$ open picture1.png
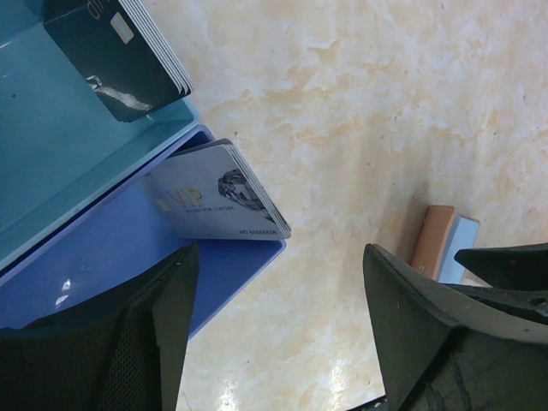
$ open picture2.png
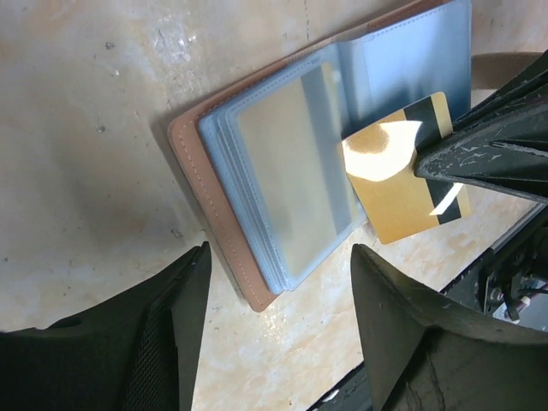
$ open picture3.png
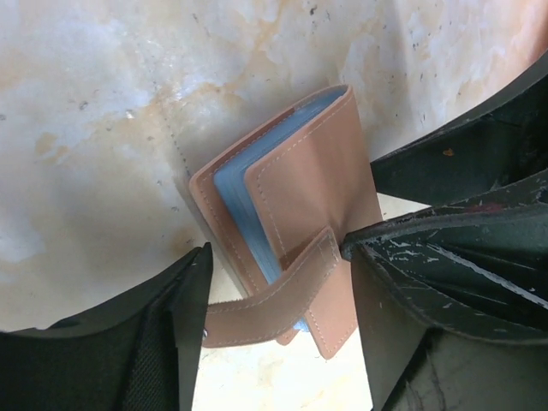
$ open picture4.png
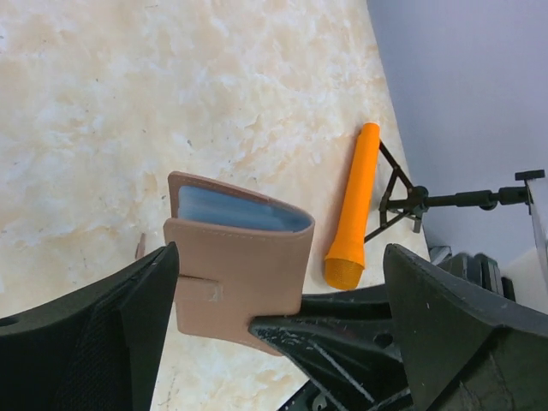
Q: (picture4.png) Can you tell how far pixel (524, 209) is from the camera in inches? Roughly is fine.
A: 22 inches.
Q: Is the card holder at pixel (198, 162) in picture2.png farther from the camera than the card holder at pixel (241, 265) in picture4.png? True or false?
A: False.
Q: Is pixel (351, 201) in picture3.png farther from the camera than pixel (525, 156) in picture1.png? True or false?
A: False.
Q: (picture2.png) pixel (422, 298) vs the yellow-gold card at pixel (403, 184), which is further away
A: The yellow-gold card at pixel (403, 184).
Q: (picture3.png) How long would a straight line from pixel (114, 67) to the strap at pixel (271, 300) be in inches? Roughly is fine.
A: 4 inches.
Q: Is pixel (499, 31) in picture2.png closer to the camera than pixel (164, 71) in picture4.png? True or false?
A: True.
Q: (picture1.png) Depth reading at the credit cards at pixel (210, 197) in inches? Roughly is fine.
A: 7 inches.
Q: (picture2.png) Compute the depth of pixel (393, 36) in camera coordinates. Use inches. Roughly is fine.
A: 6 inches.
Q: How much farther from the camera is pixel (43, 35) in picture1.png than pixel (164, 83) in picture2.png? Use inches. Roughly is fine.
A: 2 inches.
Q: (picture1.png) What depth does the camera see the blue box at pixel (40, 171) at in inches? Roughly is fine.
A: 7 inches.
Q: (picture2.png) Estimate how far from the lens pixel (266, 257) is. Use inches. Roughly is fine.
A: 7 inches.
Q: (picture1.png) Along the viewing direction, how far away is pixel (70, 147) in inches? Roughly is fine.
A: 8 inches.
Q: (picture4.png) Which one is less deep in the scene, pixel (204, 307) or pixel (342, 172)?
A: Pixel (204, 307).
